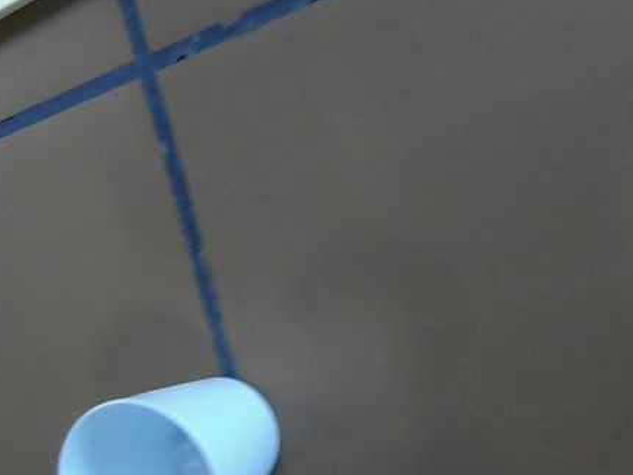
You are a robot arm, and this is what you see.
What is the Euclidean distance between the surface at (x=65, y=328) and the surface at (x=472, y=238)?

about 227 mm

What is the Euclidean distance between the surface at (x=192, y=146) and the surface at (x=410, y=76)?

about 114 mm

What is the Euclidean distance between the surface at (x=113, y=439) and the surface at (x=431, y=276)?

about 160 mm

Depth reading at the surface at (x=192, y=146)?

about 342 mm

